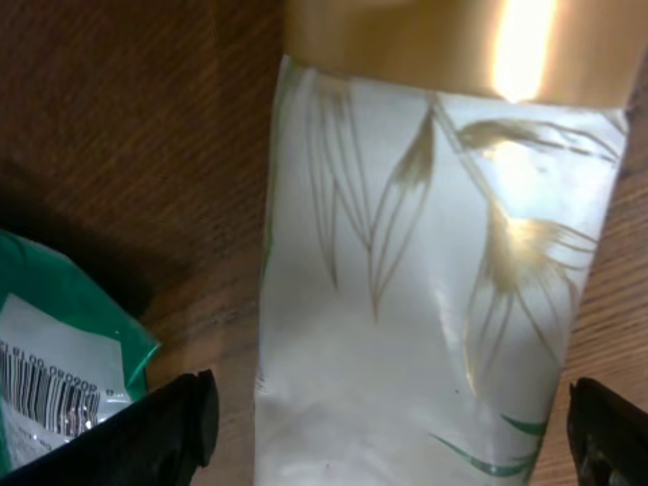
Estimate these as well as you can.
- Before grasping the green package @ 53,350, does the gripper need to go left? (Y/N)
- Y
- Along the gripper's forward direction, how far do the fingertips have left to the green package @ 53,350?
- 3.5 centimeters
